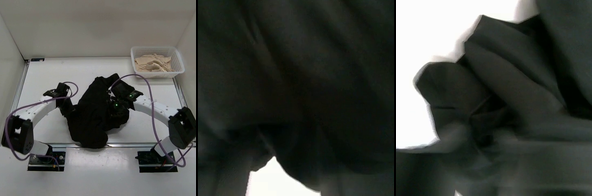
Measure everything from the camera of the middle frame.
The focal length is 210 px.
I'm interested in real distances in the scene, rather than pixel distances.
[INFO] line length the point at (207, 195) to the point at (355, 195): 4.5 cm
[INFO] line length the point at (252, 130) to the point at (322, 123): 4.2 cm
[INFO] line length the point at (233, 188) to the point at (333, 193): 4.5 cm
[INFO] range to the point at (333, 193): 7.9 cm
[INFO] closest to lens, the point at (322, 123) or the point at (222, 166): the point at (222, 166)
[INFO] the point at (355, 195) z-depth: 5.5 cm
[INFO] the point at (233, 188) depth (from camera): 9.3 cm
[INFO] lens-to-point at (207, 195) distance: 6.6 cm
